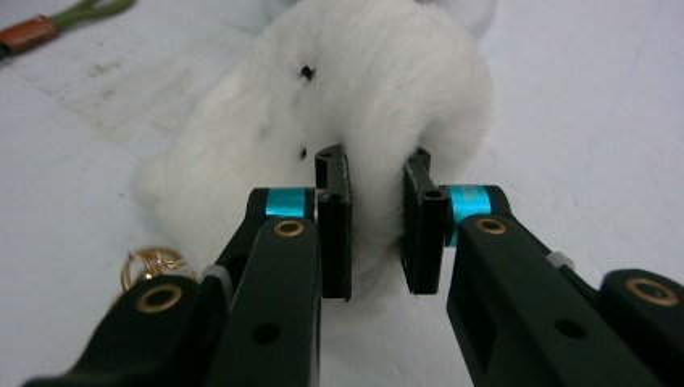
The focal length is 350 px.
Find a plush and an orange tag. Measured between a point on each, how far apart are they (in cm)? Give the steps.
Plush: pixel (360, 76), depth ≈ 10.1 cm
Orange tag: pixel (34, 31), depth ≈ 25.4 cm
Gap across the image ≈ 24.3 cm
Depth gap = 25.4 - 10.1 = 15.3 cm
Straight-line distance = √(gap across the image² + depth gap²) = √(24.3² + 15.3²) = 28.7 cm
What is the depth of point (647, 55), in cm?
20.9
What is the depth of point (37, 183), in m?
0.185
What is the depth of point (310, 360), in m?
0.046
